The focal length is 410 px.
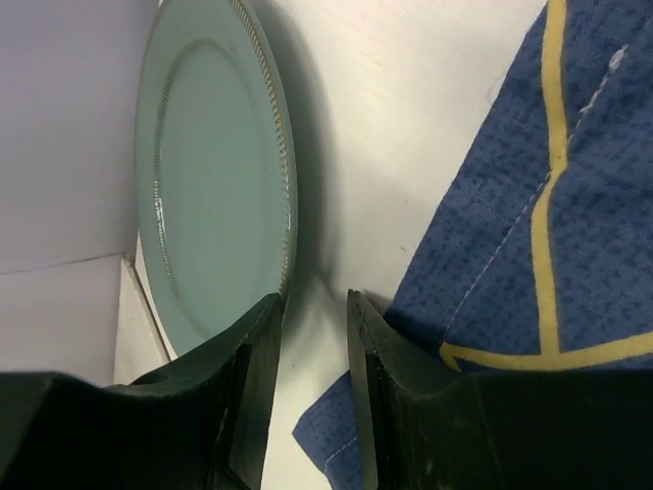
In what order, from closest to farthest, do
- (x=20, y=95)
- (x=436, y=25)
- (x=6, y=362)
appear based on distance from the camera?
(x=436, y=25), (x=20, y=95), (x=6, y=362)

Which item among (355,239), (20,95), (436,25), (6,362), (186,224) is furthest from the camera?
(6,362)

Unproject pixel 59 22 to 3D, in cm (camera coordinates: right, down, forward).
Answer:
(-19.6, -16.4, 29.1)

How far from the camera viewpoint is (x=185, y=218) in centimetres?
25.8

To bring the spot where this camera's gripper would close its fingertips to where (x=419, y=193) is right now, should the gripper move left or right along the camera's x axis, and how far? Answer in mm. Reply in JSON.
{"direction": "right", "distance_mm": 32}

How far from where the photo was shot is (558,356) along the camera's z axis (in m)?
0.09

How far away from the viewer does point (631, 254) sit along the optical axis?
3.00 inches

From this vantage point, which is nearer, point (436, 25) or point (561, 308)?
point (561, 308)

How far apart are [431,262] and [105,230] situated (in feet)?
1.32

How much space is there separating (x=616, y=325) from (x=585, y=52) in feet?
0.18

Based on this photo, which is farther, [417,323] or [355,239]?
[355,239]

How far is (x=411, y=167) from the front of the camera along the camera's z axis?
4.66 inches

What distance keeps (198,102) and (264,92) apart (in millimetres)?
87

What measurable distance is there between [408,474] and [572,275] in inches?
2.15

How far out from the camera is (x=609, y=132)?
78mm

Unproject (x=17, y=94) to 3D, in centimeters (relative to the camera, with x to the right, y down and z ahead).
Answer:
(-23.8, -11.8, 30.5)

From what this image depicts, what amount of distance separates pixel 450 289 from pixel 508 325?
18 mm

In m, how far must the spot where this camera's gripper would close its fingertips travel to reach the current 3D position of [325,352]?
0.03

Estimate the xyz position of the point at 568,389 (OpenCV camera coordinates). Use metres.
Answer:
(0.020, 0.012, 0.033)

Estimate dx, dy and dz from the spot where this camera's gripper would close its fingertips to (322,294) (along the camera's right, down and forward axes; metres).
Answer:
(0.003, -0.001, 0.010)

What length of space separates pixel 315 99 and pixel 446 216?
73 millimetres

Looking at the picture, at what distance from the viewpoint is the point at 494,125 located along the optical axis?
9.6cm

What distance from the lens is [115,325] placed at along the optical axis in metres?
0.52

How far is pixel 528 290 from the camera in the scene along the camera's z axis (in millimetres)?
91

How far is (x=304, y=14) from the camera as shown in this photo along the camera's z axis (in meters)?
0.15

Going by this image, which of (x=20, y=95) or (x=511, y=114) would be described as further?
(x=20, y=95)

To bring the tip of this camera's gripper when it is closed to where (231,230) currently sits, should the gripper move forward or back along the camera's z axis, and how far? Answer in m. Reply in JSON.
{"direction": "forward", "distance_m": 0.057}
